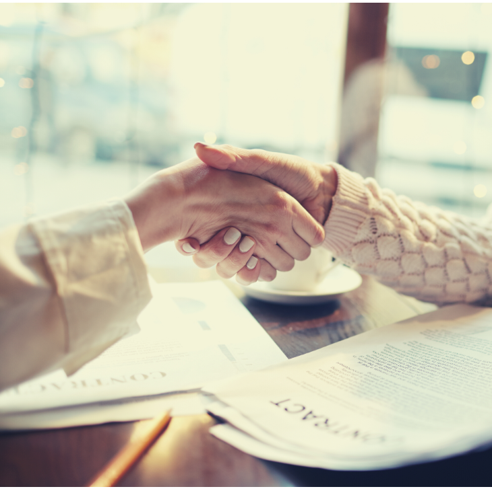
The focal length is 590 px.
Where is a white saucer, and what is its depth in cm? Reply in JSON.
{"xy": [314, 296], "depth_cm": 63.9}
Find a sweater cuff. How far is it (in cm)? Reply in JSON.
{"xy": [346, 211], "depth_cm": 63.2}
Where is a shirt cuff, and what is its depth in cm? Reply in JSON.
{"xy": [94, 276], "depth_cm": 45.5}
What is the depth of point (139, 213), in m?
0.51
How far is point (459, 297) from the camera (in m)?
0.64
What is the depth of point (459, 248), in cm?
63.2
